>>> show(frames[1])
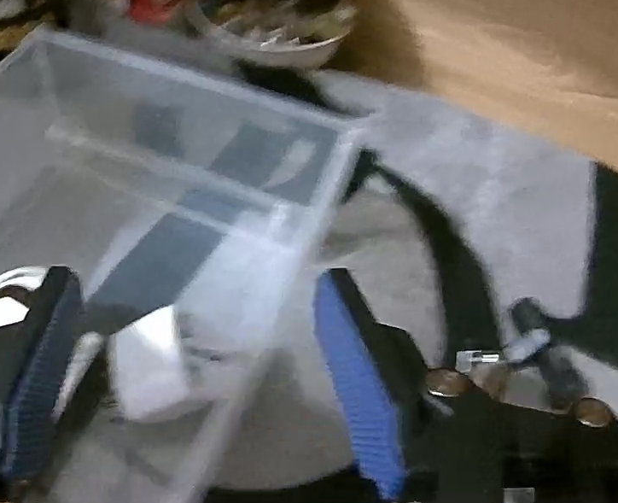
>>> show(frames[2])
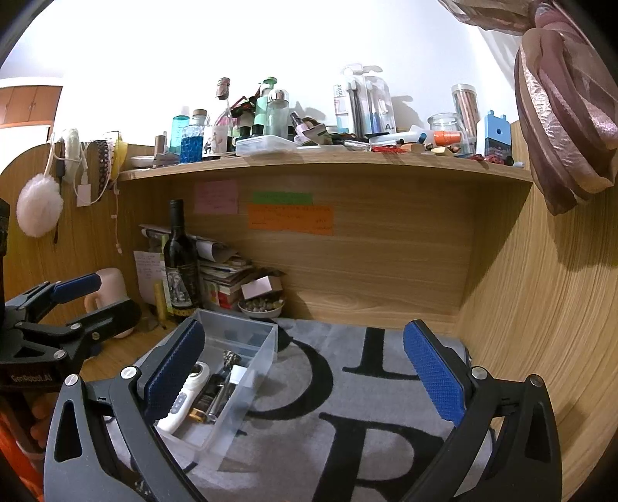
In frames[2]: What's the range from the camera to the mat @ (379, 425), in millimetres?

262 millimetres

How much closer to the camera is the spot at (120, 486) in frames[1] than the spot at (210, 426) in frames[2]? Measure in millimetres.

66 millimetres

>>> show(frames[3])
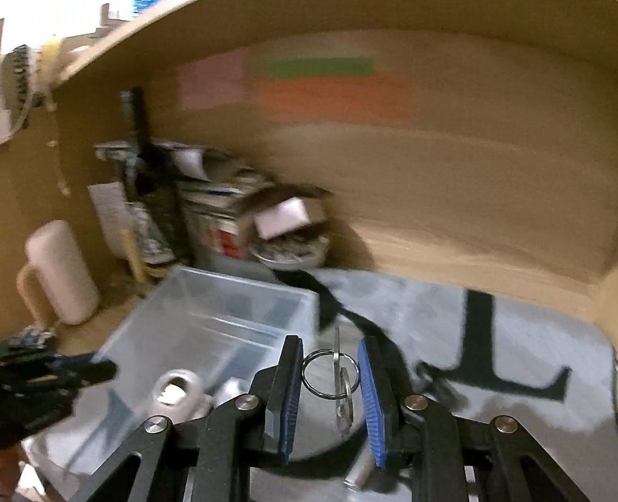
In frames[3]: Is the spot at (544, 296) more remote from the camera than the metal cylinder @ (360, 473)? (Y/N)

Y

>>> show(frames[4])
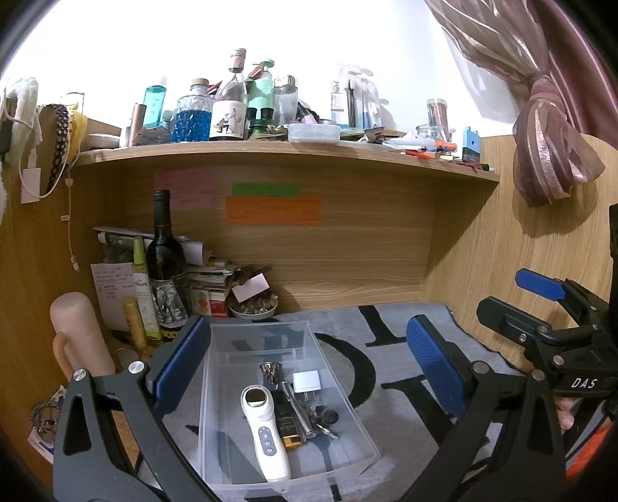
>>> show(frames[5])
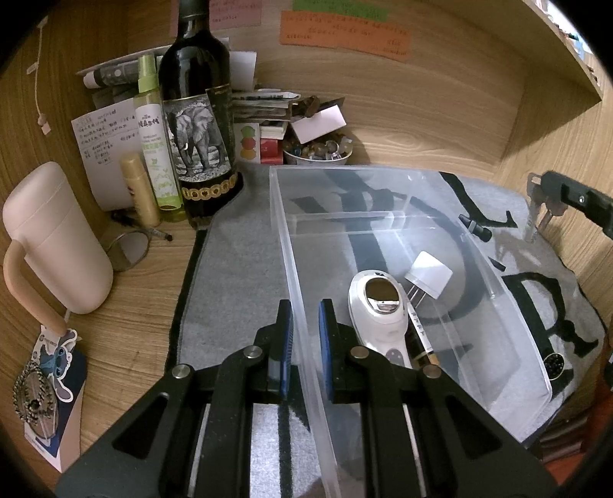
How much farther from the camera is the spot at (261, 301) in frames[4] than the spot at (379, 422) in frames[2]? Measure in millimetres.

207 millimetres

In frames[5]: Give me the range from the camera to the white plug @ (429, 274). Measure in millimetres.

182 millimetres

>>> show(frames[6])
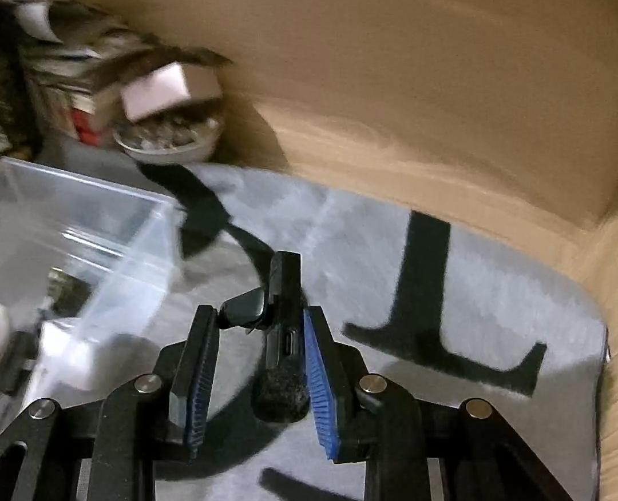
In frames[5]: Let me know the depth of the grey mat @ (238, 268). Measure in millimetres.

217 millimetres

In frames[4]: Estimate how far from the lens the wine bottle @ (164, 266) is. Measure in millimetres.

317 millimetres

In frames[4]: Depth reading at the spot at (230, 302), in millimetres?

461 millimetres

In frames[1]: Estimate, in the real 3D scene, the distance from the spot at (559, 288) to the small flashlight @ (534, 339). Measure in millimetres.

55 millimetres

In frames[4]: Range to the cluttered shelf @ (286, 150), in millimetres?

280 millimetres

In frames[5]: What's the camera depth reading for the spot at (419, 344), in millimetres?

150 millimetres

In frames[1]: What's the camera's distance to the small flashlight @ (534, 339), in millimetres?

235 millimetres

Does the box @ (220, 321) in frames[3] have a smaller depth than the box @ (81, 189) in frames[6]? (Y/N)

N

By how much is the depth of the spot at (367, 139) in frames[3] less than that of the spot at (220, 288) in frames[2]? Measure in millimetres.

150 millimetres

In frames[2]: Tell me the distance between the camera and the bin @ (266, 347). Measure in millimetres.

361 millimetres

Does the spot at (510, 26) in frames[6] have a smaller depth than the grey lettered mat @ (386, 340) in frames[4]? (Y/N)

Y

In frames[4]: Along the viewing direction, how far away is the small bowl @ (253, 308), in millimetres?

459 millimetres

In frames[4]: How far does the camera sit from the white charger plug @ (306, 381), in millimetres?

290 millimetres

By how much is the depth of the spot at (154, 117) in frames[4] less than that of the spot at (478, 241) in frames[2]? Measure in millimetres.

79 millimetres

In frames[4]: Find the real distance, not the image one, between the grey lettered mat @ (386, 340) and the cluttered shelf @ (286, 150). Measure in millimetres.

395 millimetres

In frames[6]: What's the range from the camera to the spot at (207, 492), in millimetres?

154 millimetres

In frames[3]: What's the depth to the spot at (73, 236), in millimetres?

342 millimetres

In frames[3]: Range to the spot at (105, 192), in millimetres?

393 millimetres

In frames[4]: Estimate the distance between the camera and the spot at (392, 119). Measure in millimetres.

514 millimetres

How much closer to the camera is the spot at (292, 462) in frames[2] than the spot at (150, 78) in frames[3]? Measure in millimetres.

233 millimetres

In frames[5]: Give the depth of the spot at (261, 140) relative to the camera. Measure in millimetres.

271 millimetres

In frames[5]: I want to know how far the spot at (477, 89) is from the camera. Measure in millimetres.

292 millimetres

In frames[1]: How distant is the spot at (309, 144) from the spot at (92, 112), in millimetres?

113 millimetres

